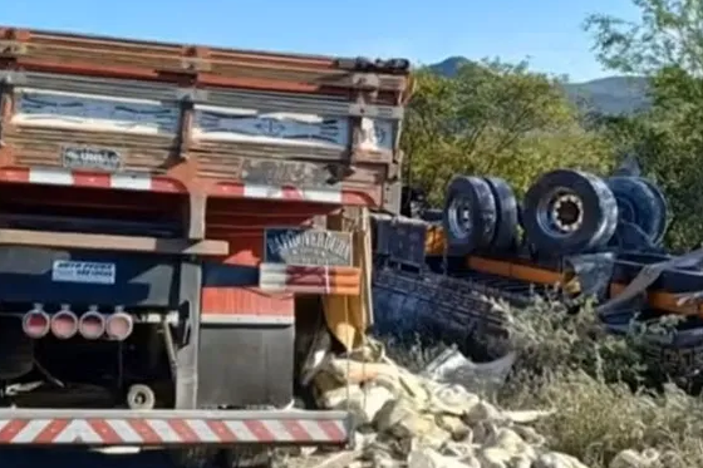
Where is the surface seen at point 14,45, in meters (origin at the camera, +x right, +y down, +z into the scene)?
(-1.60, -0.90, 5.94)

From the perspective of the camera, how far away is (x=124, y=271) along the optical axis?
632 cm

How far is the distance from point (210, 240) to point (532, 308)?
4483 mm

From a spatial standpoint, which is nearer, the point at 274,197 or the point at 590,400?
the point at 274,197

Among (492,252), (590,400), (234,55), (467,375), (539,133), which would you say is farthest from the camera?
(539,133)

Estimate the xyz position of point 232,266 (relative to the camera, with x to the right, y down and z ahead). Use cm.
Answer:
(-63, 17, 666)

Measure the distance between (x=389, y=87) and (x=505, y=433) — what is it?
86.1 inches

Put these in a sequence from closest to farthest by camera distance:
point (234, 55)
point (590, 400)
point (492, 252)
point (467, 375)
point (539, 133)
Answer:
point (234, 55)
point (590, 400)
point (467, 375)
point (492, 252)
point (539, 133)

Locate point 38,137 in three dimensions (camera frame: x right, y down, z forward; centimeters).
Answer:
(-152, -47, 605)

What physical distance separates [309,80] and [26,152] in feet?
4.79

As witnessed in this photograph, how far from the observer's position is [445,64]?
2792cm

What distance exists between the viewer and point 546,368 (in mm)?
9314

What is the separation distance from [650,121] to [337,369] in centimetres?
1289

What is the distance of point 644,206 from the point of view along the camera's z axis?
1333cm

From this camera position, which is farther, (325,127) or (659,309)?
(659,309)

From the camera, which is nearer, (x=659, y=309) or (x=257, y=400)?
(x=257, y=400)

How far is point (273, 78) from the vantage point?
638 centimetres

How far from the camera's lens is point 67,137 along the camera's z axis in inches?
240

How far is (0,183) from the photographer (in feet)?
19.9

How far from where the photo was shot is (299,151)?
6.46 meters

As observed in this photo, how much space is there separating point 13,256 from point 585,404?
365cm

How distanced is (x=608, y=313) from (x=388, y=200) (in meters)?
4.37

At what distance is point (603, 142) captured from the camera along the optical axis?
21.9m
